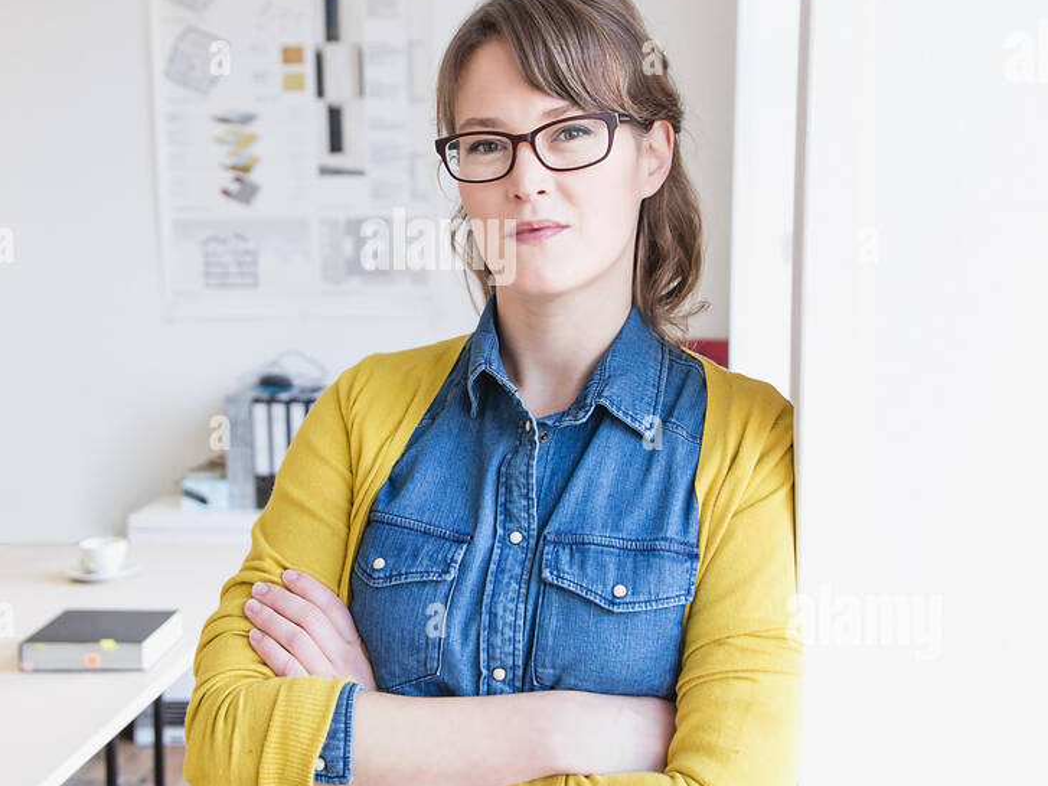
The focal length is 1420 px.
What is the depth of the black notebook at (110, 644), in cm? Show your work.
Edge pixels: (22, 641), (178, 640)
Actual size ≈ 25.8 cm
Apparent size = √((178 - 22)² + (641 - 640)²) = 156 px
Depth = focal length × actual size / apparent size = 1420 × 25.8 / 156 = 234.8 cm
